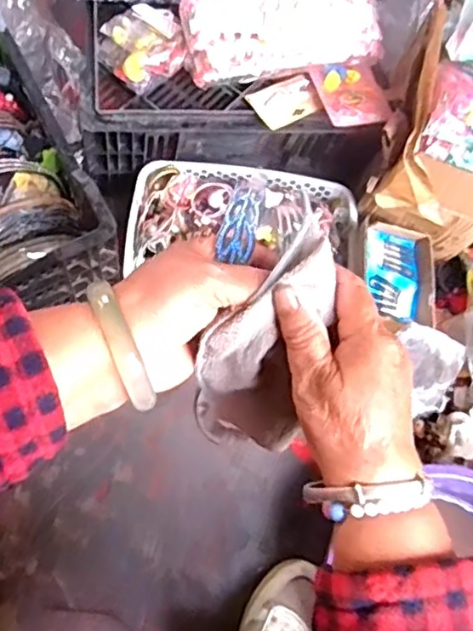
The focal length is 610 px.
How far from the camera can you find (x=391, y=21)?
3.547 ft

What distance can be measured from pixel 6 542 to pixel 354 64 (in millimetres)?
725

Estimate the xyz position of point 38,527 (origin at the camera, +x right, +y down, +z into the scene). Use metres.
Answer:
(-0.245, 0.258, 0.755)

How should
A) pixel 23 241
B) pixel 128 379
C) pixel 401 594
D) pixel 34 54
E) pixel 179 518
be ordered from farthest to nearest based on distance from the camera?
pixel 34 54, pixel 179 518, pixel 23 241, pixel 128 379, pixel 401 594

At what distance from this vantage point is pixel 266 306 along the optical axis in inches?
13.03

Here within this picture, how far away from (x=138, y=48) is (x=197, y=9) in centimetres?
8.2

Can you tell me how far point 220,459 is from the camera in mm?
809

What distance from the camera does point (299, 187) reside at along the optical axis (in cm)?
84.5

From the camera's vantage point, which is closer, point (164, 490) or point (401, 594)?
point (401, 594)

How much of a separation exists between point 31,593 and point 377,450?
59.3 cm

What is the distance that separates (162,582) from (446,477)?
1.201 feet

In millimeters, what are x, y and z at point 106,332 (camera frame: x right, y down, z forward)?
(-68, 8, 312)

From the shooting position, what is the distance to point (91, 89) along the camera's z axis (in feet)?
2.34

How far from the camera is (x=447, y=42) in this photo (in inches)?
25.99

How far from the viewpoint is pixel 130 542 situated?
0.77 m

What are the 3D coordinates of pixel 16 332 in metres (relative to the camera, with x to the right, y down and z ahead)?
(-0.108, 0.008, 0.294)

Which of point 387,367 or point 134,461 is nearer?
point 387,367

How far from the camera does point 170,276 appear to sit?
1.067 ft

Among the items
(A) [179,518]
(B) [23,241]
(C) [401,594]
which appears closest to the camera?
(C) [401,594]

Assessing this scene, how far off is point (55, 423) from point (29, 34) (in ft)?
2.61

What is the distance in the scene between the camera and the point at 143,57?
0.69 meters

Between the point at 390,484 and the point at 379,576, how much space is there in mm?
40

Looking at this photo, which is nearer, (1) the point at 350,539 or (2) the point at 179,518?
(1) the point at 350,539
